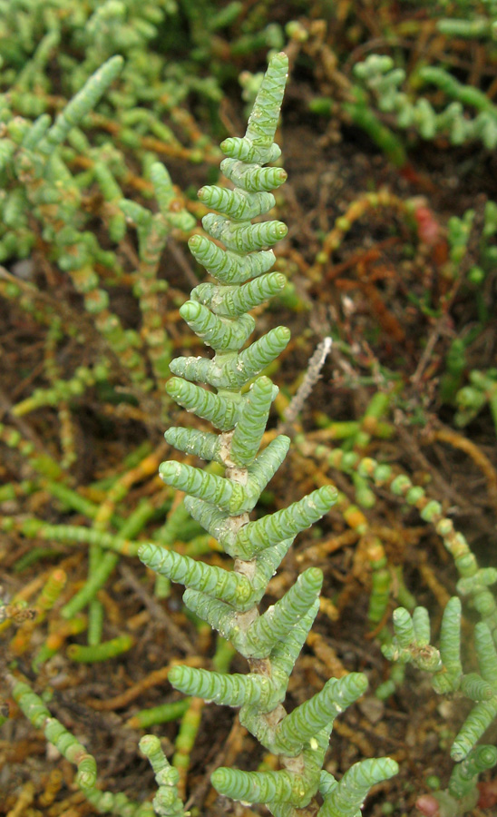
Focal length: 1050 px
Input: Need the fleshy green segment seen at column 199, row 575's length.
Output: 1.5 centimetres
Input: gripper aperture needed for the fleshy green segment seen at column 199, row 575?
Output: 0.3 centimetres
